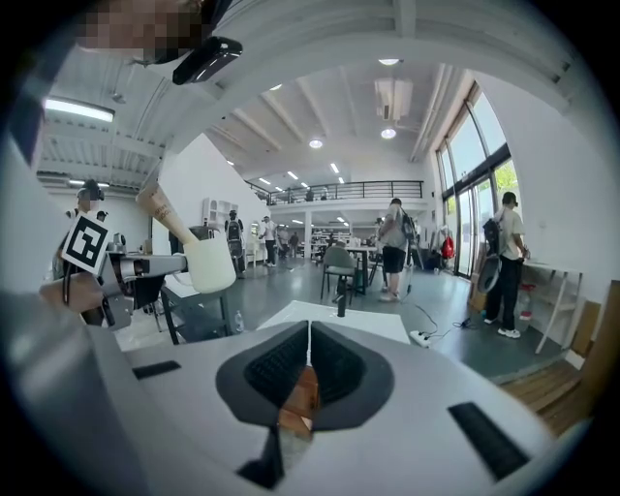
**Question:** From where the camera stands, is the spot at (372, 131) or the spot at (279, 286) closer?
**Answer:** the spot at (279, 286)

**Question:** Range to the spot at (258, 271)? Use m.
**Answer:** approximately 3.84 m

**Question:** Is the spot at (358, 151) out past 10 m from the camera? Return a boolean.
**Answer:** false

